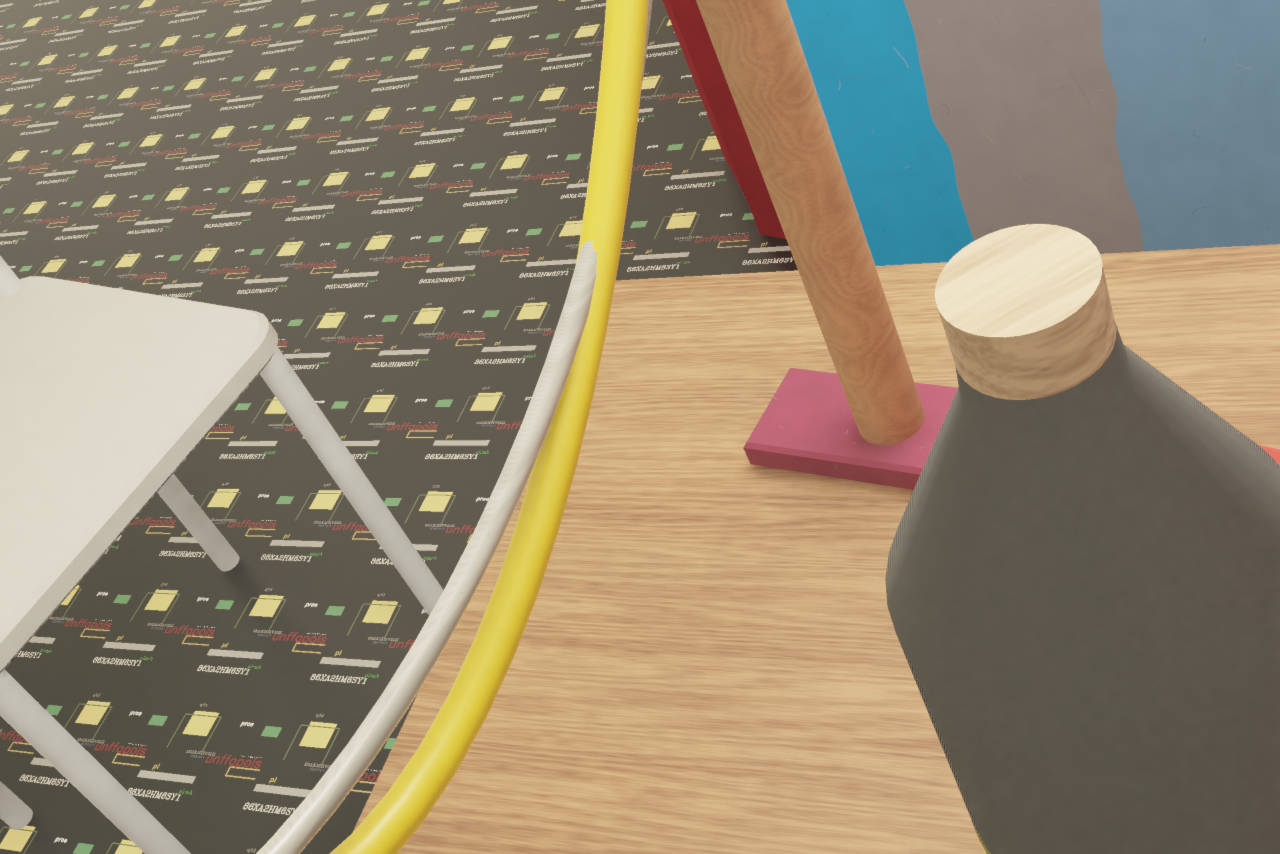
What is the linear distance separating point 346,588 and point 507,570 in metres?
1.471

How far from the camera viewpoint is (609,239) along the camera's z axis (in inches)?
20.27

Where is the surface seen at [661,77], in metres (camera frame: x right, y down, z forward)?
(0.032, -0.526, 2.486)

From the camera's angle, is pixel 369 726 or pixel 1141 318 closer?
pixel 369 726

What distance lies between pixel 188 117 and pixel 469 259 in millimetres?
910

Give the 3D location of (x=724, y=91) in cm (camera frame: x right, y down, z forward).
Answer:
(10.0, -39.7, 195.6)

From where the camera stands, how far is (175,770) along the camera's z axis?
1825 mm

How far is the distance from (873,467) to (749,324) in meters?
0.140

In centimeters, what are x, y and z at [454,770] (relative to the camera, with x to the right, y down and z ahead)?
(-5.4, 10.0, 48.3)

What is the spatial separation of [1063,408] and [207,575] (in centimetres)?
185.6

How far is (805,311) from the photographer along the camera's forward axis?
2.631ft

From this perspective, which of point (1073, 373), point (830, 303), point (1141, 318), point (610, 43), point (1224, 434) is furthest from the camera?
point (1141, 318)

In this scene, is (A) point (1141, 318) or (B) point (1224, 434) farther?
(A) point (1141, 318)

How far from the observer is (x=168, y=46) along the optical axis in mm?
3212

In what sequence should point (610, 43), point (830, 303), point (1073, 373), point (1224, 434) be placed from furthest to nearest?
point (830, 303) → point (610, 43) → point (1224, 434) → point (1073, 373)

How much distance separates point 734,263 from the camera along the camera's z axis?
2.107 m

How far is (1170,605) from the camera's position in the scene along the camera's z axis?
0.311m

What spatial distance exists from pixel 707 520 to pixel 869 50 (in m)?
0.513

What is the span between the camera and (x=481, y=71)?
8.849ft

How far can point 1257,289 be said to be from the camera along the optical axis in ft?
2.321

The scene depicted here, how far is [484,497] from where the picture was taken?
77.24 inches

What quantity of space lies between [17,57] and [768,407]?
10.235 feet

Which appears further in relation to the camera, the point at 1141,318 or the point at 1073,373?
the point at 1141,318
